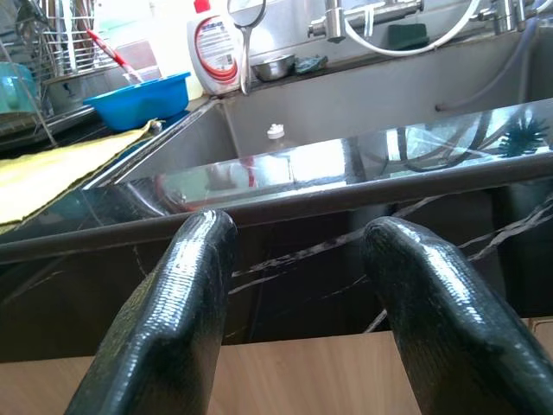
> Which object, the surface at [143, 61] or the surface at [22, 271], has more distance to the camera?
The surface at [143, 61].
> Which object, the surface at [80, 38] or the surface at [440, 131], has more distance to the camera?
The surface at [80, 38].
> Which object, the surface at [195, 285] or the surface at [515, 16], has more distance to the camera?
The surface at [515, 16].
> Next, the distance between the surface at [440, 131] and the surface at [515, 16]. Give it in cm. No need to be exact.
35 cm.
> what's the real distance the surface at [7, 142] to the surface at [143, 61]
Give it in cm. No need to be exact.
28 cm.
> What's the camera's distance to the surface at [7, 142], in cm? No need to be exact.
57 cm.
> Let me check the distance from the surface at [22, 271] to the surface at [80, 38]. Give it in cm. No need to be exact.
52 cm.
